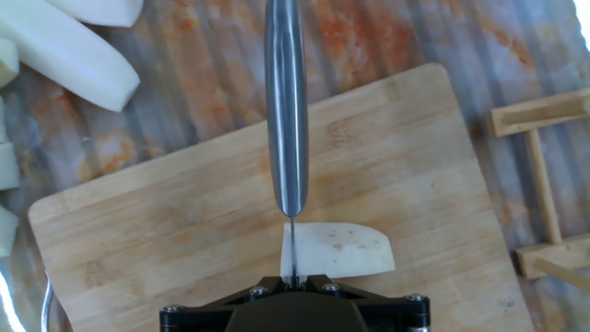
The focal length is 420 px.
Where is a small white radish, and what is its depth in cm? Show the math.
Location: (64, 51)
Endpoints: (48, 76), (81, 23)
Apparent span = sqrt((81 - 48)^2 + (76 - 23)^2) = 62 px
Real span ≈ 4.8 cm
Distance from the camera = focal length * real span / apparent span = 420 * 4.8 / 62 = 32.5 cm
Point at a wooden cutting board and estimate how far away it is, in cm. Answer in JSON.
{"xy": [159, 236], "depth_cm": 32.2}
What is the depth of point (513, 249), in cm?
33.6
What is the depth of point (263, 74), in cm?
33.7
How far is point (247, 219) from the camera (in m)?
0.32
